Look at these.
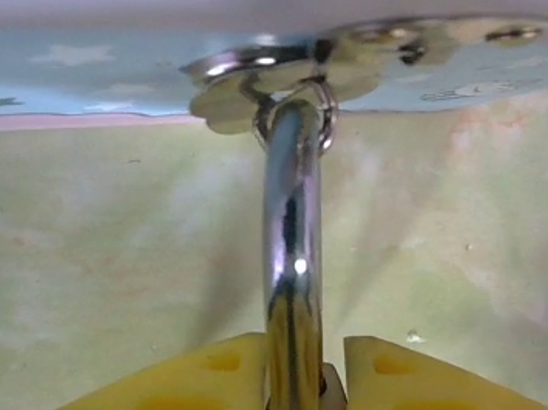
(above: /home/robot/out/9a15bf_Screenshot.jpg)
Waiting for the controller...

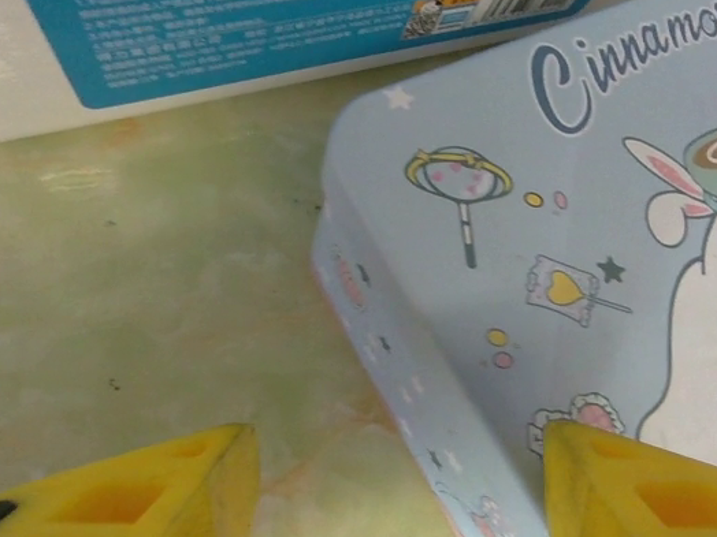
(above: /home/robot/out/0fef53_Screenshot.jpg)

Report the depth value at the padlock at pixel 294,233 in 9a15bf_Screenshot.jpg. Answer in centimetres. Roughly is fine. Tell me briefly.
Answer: I'd estimate 7cm.
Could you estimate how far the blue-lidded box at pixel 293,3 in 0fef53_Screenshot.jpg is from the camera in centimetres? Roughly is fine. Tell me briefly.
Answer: 14cm.
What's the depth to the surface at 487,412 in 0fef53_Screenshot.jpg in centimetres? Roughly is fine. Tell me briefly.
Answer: 9cm or so.
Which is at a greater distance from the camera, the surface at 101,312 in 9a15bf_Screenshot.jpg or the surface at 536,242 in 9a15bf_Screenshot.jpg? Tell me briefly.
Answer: That would be the surface at 536,242 in 9a15bf_Screenshot.jpg.
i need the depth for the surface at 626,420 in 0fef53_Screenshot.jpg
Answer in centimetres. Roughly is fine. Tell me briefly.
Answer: I'd say 10cm.
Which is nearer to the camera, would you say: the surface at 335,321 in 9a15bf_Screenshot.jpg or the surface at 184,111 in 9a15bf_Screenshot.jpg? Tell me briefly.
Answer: The surface at 184,111 in 9a15bf_Screenshot.jpg, it seems.
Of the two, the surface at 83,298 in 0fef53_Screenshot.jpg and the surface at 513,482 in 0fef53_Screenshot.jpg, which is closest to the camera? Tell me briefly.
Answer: Looks like the surface at 513,482 in 0fef53_Screenshot.jpg.
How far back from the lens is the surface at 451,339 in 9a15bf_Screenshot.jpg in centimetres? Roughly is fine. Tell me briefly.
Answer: Approximately 14cm.
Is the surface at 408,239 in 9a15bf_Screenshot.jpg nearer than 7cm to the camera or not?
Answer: No
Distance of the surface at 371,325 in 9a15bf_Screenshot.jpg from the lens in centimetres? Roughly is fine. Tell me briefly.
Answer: Roughly 13cm from the viewpoint.
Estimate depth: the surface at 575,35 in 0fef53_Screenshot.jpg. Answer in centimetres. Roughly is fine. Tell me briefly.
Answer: Approximately 12cm.
